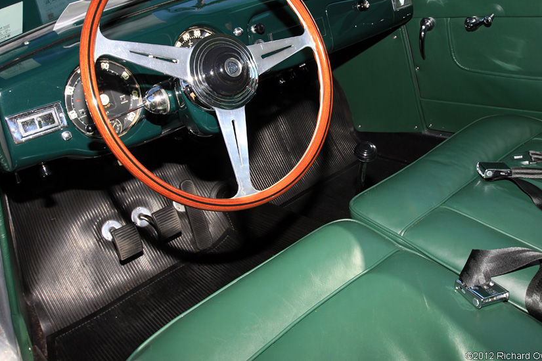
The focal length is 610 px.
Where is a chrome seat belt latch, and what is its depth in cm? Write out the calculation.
Position in the image: (482, 293)
Opposite edges: (455, 289), (508, 297)
Span in the image = sqrt((508 - 455)^2 + (297 - 289)^2) = 54 px
Actual span ≈ 7.5 cm
Distance from the camera = focal length * actual span / span in the image = 610 * 7.5 / 54 = 84.7 cm
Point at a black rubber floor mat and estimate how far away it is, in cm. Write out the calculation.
Position in the image: (115, 195)
Opposite edges: (20, 266), (346, 107)
Span in the image = sqrt((346 - 20)^2 + (266 - 107)^2) = 363 px
Actual span ≈ 85.3 cm
Distance from the camera = focal length * actual span / span in the image = 610 * 85.3 / 363 = 143.3 cm
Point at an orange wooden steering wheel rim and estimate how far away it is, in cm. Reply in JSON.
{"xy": [100, 108], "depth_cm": 81.5}
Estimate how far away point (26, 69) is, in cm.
93.1
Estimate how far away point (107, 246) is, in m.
1.42
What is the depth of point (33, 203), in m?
1.38
